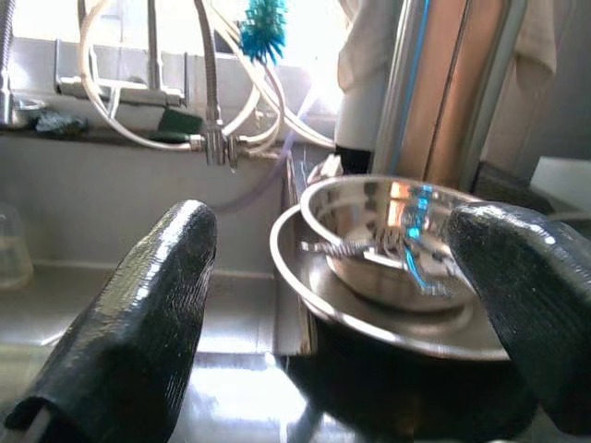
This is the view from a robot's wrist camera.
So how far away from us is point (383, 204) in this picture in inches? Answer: 10.9 inches.
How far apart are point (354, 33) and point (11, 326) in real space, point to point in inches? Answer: 23.8 inches.
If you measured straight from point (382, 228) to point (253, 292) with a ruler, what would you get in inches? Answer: 15.3 inches.
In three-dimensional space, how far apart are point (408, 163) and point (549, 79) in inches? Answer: 9.3 inches.
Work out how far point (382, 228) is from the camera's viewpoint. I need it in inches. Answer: 10.5 inches.
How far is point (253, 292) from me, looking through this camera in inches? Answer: 24.0 inches.
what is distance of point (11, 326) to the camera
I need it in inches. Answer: 20.3 inches.
